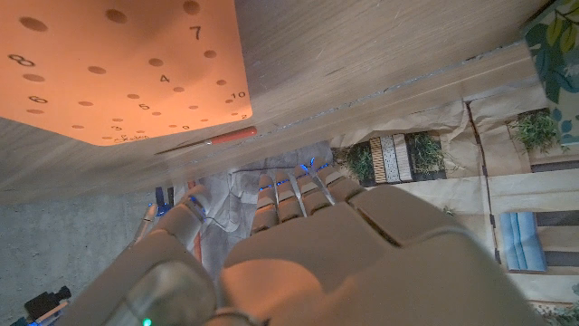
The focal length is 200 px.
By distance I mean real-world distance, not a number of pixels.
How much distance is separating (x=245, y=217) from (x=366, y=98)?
0.577 meters

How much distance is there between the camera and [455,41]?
9.29 inches

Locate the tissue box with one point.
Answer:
(556, 54)

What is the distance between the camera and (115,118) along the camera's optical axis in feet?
0.709

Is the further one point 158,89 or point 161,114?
point 161,114

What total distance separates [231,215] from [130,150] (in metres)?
0.488

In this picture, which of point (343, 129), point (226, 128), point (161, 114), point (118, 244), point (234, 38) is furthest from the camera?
point (118, 244)

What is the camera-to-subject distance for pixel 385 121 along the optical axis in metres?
0.565

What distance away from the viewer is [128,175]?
522mm

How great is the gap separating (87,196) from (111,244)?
0.183 m

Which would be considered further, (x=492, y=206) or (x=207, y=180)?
(x=207, y=180)

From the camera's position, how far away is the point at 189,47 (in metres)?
0.146

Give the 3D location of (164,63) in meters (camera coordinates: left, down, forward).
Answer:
(0.092, -0.073, 0.155)

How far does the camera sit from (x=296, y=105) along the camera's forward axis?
0.315 meters

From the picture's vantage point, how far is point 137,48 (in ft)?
0.445

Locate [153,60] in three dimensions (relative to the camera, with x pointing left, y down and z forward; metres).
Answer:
(0.097, -0.073, 0.149)

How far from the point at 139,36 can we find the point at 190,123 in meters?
0.150

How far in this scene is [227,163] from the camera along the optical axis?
655 millimetres
